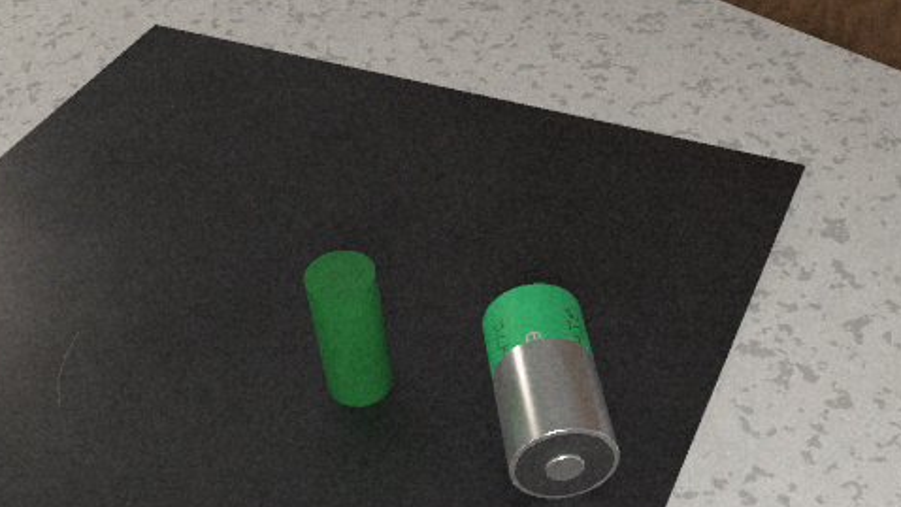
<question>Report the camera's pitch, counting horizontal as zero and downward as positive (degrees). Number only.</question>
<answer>42</answer>
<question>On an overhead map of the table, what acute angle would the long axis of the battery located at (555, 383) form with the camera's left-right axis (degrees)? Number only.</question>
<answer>84</answer>
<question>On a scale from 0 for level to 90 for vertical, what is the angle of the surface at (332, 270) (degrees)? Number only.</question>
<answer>0</answer>
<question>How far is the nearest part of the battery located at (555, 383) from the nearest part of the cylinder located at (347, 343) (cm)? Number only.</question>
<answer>3.2</answer>
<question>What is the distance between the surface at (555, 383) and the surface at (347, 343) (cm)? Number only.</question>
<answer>6.7</answer>
